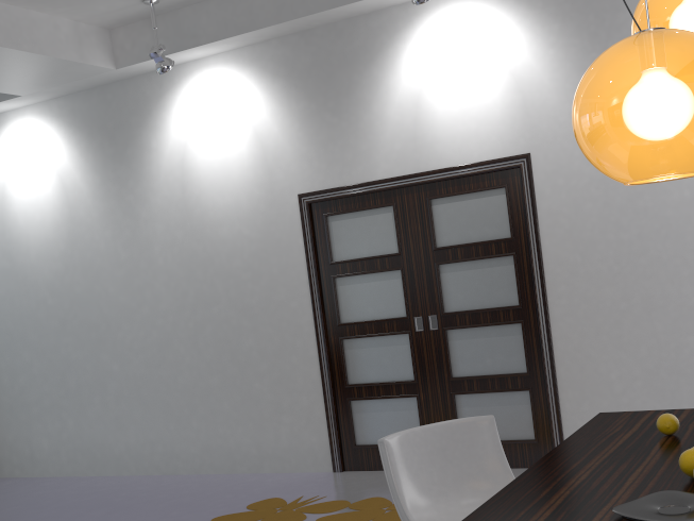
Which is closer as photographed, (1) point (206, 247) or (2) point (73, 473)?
(1) point (206, 247)

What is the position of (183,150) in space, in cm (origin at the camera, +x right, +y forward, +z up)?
(-127, 740, 85)

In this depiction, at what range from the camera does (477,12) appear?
20.4ft

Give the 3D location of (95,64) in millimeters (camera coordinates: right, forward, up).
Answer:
(-1862, 7103, 1445)

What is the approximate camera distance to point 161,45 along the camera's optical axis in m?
6.69

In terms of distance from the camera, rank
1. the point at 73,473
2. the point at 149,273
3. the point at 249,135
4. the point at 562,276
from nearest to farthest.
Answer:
the point at 562,276, the point at 249,135, the point at 149,273, the point at 73,473

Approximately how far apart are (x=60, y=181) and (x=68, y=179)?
0.31 ft

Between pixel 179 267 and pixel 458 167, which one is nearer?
pixel 458 167

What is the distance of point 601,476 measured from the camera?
8.26 ft

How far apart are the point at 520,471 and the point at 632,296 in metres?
1.37

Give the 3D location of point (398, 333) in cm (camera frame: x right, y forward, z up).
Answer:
(36, 661, -51)

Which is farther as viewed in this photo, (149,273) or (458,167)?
(149,273)

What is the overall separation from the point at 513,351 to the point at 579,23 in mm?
2120

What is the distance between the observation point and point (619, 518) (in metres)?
2.11

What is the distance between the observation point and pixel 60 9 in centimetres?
666

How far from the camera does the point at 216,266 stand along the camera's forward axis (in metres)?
7.31

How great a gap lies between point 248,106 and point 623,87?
5445 millimetres

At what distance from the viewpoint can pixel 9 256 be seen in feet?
27.4

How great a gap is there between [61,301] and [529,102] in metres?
4.35

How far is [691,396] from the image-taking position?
5673 millimetres

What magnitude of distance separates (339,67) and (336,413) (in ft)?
8.14

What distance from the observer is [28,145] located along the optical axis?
8182 mm

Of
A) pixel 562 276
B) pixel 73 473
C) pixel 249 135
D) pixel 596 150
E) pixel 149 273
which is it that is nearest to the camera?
pixel 596 150
